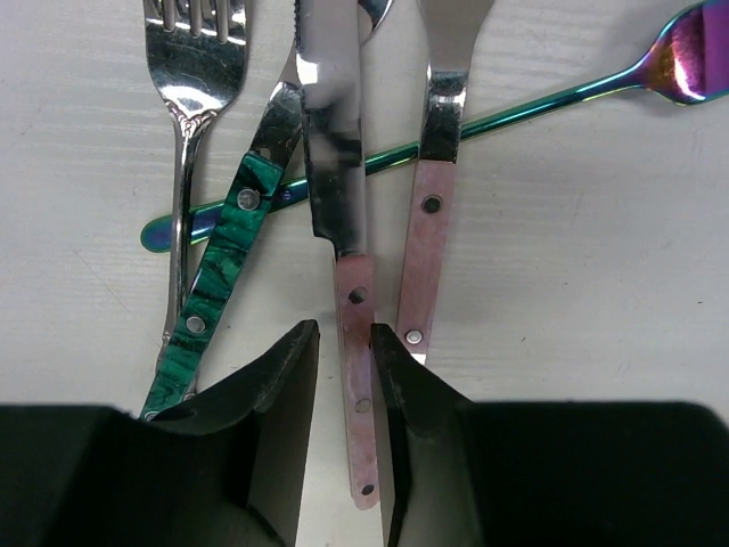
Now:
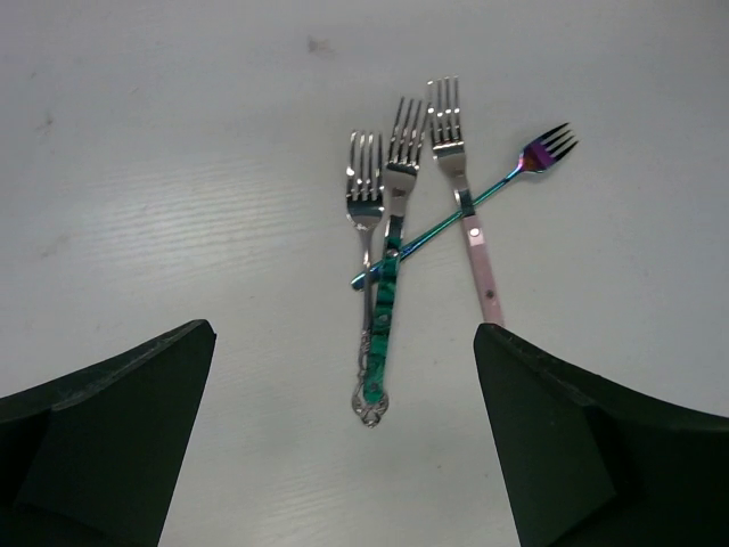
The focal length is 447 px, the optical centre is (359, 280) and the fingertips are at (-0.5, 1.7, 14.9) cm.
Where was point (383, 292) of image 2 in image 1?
[208, 274]
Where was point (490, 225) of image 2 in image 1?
[493, 185]
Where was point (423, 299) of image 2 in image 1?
[309, 293]
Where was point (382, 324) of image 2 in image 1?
[192, 332]
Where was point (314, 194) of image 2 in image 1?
out of view
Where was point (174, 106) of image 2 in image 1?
out of view
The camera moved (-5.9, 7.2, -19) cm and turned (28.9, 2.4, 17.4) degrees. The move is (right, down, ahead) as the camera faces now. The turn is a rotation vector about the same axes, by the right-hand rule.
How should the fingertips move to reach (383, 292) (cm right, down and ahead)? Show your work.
In image 1: (208, 274)
Lens distortion: small
Corrected for the turn = (208, 274) rotated by (-28.9, -2.4, -17.4) degrees = (205, 579)
Parallax in y = 579 - 292 = 287 px
Pixels from centre = 579 - 280 = 299 px
Depth = (focal length * move down - pixels from centre * move ahead) / parallax = (447 * 7.2 - 299 * (-19)) / 287 = (3218.4 - (-5681)) / 287 = 8899.4 / 287 = 31.0 cm
Right of the camera = (x - centre x) * depth / focal length = (383 - 359) * 31.0 / 447 = 1.7 cm
Down from the camera = (y - centre y) * depth / focal length = (292 - 280) * 31.0 / 447 = 0.8 cm
From the fingertips = (right, down, depth) - fingertips = (1.7, 0.8, 31.0) - (-0.5, 1.7, 14.9) = (2.2, -0.9, 16.1) cm
Between the fingers? no
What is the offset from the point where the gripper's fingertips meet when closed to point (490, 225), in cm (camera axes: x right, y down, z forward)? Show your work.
In image 1: (493, 185)
Lens distortion: small
Corrected for the turn = (493, 185) rotated by (-28.9, -2.4, -17.4) degrees = (473, 378)
Parallax in y = 378 - 225 = 153 px
Pixels from centre = 378 - 280 = 98 px
Depth = (focal length * move down - pixels from centre * move ahead) / parallax = (447 * 7.2 - 98 * (-19)) / 153 = (3218.4 - (-1862)) / 153 = 5080.4 / 153 = 33.2 cm
Right of the camera = (x - centre x) * depth / focal length = (490 - 359) * 33.2 / 447 = 9.7 cm
Down from the camera = (y - centre y) * depth / focal length = (225 - 280) * 33.2 / 447 = -4.1 cm
From the fingertips = (right, down, depth) - fingertips = (9.7, -4.1, 33.2) - (-0.5, 1.7, 14.9) = (10.2, -5.8, 18.3) cm
Between the fingers? no
